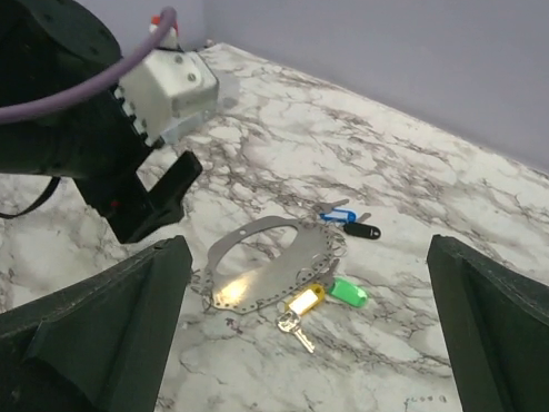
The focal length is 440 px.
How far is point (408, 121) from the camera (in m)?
0.78
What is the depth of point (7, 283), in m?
0.47
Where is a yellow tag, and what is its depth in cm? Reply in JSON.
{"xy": [311, 296], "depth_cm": 48.1}
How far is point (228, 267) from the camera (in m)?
0.51
